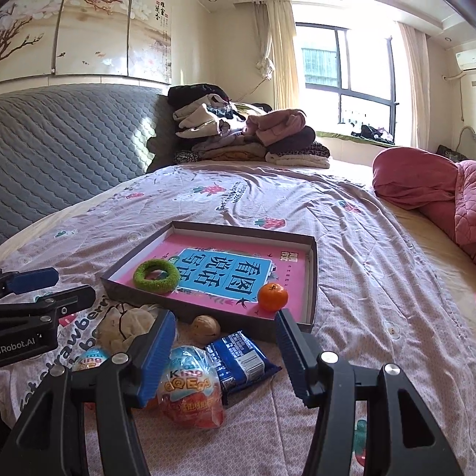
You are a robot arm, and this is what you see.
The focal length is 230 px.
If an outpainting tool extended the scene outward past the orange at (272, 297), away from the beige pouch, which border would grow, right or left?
right
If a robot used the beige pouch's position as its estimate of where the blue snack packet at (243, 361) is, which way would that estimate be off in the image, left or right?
left
